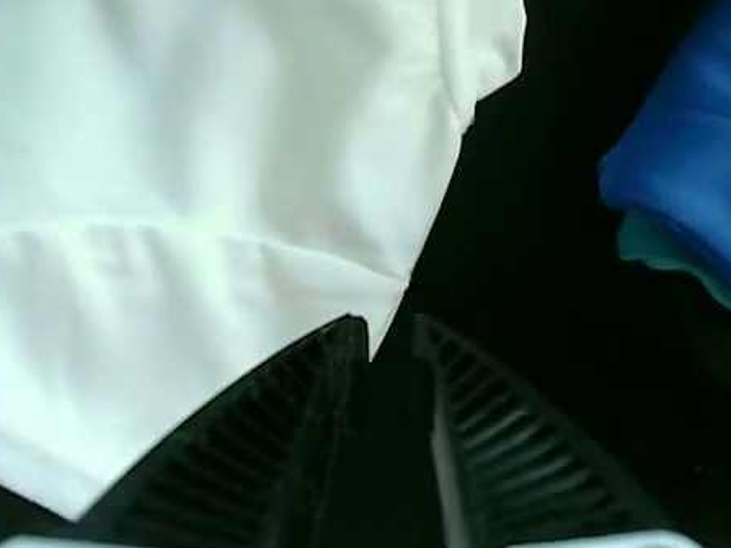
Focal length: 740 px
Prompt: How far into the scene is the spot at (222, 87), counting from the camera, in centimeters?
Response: 21.9cm

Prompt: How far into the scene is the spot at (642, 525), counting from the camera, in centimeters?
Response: 8.5cm

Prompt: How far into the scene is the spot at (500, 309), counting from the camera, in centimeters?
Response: 26.1cm

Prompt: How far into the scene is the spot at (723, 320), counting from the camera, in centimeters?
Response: 24.2cm

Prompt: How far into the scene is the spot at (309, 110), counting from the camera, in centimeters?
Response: 22.0cm

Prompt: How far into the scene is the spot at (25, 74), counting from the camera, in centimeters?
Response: 21.2cm

